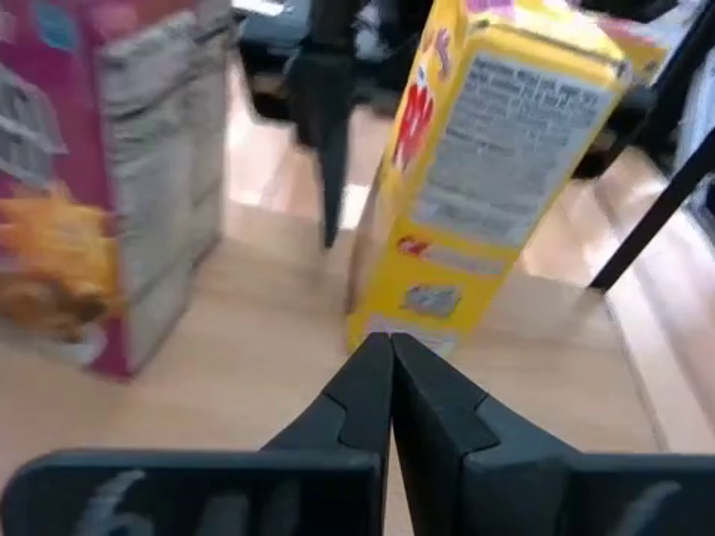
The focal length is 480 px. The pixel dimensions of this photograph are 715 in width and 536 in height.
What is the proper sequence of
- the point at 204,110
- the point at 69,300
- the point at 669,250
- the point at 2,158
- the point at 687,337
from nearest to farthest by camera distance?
1. the point at 2,158
2. the point at 69,300
3. the point at 204,110
4. the point at 687,337
5. the point at 669,250

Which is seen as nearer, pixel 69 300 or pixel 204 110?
pixel 69 300

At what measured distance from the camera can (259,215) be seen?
0.239 m

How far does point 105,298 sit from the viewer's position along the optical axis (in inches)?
5.24

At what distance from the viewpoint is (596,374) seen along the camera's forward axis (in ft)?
0.689

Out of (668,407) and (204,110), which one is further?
(668,407)

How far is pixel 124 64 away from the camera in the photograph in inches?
3.82

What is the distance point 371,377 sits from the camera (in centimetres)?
8.0

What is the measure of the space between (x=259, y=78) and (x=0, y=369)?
16.3 centimetres

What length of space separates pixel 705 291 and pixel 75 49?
41.2 cm

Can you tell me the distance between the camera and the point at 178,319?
18.2 cm

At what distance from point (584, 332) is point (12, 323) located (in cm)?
23.2

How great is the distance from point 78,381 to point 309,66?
0.493 feet

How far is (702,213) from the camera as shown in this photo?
17.71 inches

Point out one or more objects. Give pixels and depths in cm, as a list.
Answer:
- pink box [36, 179]: 11.2 cm
- yellow box [489, 166]: 12.2 cm

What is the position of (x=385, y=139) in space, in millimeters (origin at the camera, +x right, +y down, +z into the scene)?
(24, -112, 423)

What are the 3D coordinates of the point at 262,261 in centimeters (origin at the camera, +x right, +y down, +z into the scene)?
(-4.2, -0.3, 21.6)

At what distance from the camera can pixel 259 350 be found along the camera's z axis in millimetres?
180
